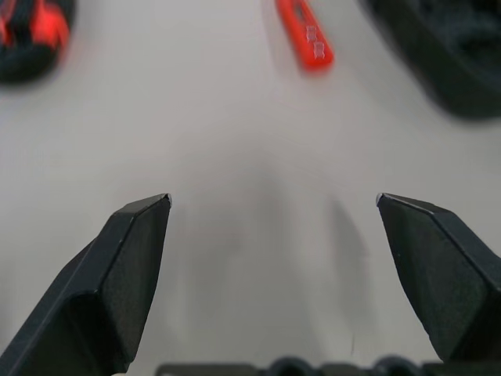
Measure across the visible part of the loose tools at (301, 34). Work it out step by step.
True span ≈ 1.8 cm
Endpoints: (290, 40), (319, 26)
Span in pixels = √((319 - 290)² + (40 - 26)²) = 32 px
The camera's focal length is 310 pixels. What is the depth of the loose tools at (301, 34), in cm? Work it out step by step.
Distance from the camera = focal length × true span / span in pixels = 310 × 1.8 / 32 = 17.4 cm
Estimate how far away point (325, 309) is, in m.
0.128
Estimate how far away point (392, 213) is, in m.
0.094
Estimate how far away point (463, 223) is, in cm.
7.2
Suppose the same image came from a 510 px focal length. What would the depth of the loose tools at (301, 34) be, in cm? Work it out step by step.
Distance from the camera = focal length × true span / span in pixels = 510 × 1.8 / 32 = 28.7 cm
